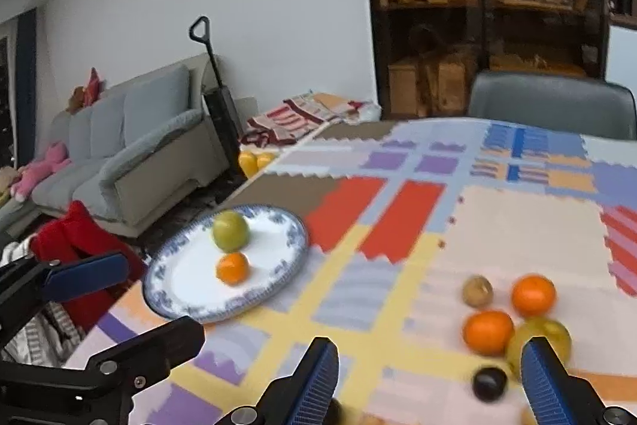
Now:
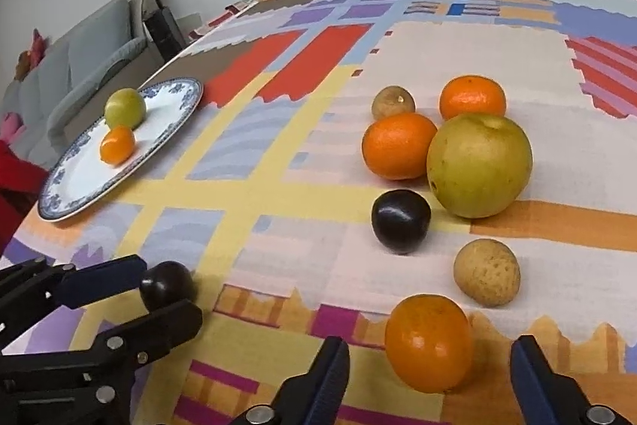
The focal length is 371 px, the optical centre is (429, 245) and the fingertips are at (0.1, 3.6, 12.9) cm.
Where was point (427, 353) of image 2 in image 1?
out of view
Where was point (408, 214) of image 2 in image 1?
[495, 382]
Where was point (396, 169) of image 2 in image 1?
[485, 349]
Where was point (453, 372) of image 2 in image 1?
out of view
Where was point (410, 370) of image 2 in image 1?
out of view
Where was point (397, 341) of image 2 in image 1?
out of view
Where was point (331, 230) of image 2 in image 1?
[440, 383]
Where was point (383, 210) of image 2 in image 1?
[479, 379]
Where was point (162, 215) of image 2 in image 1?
[294, 348]
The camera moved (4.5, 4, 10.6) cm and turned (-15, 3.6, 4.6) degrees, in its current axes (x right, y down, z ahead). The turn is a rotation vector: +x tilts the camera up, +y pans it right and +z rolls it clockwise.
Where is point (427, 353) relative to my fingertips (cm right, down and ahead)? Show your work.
Same point in image 1: out of view, so can't triangulate
Depth ≈ 11.5 cm
Right of the camera ≈ -0.1 cm
Down from the camera ≈ 3.5 cm
From the fingertips = (right, down, depth) − fingertips = (-0.1, 3.5, 11.5) − (0.1, 3.6, 12.9) = (-0.2, -0.1, -1.4) cm
Between the fingers? yes
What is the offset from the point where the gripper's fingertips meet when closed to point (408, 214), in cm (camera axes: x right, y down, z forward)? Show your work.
Same point in image 1: (495, 382)
Lens distortion: too large to triangulate
Depth ≈ 15.7 cm
Right of the camera = (x − centre x) × depth / focal length = (408 − 429) × 15.7 / 371 = -0.9 cm
Down from the camera = (y − centre y) × depth / focal length = (214 − 245) × 15.7 / 371 = -1.3 cm
From the fingertips = (right, down, depth) − fingertips = (-0.9, -1.3, 15.7) − (0.1, 3.6, 12.9) = (-1.0, -4.9, 2.8) cm
Between the fingers? no
